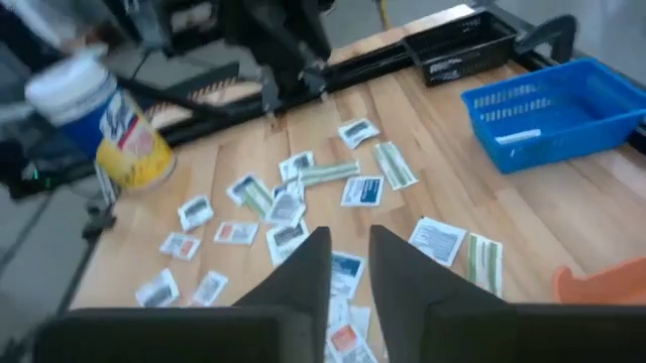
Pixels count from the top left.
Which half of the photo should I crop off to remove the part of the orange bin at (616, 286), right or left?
right
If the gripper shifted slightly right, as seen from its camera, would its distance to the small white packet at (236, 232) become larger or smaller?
larger
